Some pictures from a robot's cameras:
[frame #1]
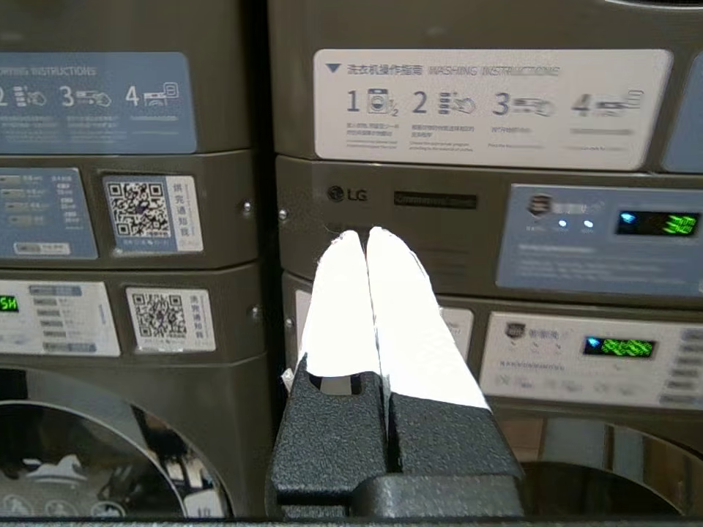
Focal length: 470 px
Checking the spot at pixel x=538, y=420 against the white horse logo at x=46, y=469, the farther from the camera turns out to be the white horse logo at x=46, y=469.
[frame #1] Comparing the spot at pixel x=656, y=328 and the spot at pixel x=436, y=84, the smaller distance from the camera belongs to the spot at pixel x=436, y=84.
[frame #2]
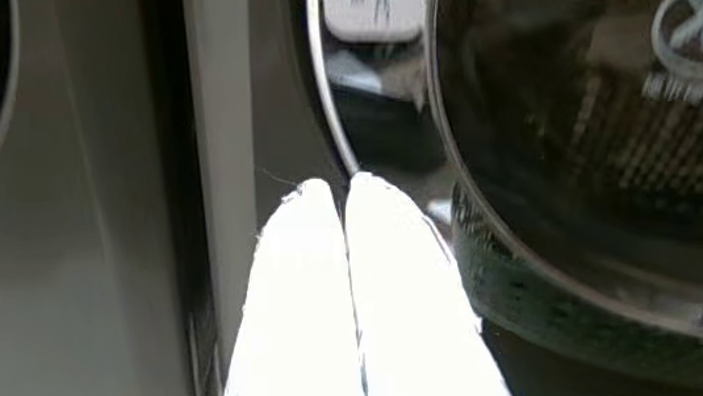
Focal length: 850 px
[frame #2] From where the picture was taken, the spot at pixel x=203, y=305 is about 0.73 meters away.
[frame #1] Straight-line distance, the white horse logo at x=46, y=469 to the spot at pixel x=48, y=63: 0.59 meters.
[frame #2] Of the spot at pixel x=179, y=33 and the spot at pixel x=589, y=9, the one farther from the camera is the spot at pixel x=179, y=33.
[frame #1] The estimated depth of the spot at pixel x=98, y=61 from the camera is 0.44 meters.
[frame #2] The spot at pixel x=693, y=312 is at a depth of 0.55 meters.
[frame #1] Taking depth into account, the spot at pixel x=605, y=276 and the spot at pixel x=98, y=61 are 0.52 meters apart.
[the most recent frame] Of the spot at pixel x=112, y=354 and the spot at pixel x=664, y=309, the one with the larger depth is the spot at pixel x=112, y=354.
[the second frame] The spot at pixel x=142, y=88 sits 0.54 meters from the camera.
